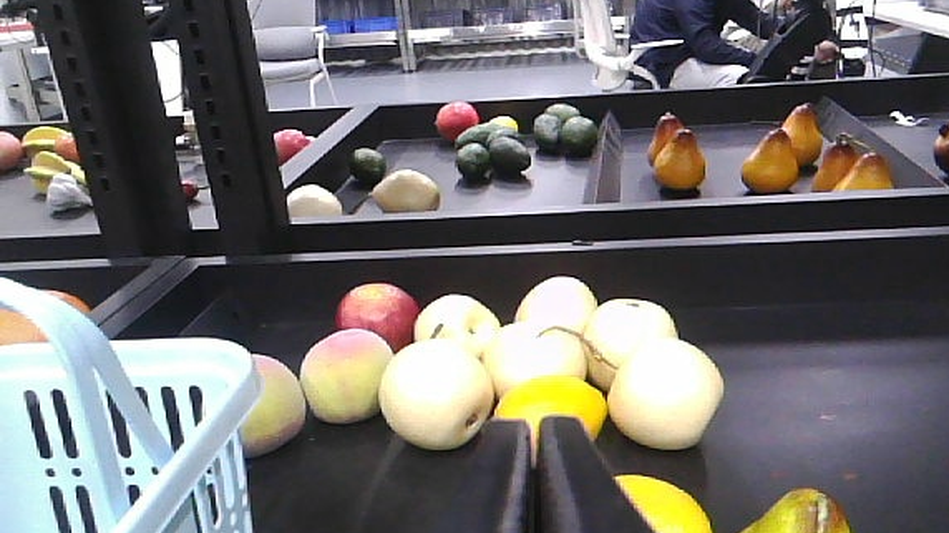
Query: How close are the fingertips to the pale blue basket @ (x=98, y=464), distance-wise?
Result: 26.9 cm
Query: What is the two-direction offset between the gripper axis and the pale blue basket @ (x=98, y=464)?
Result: left by 16.7 cm, then down by 11.4 cm
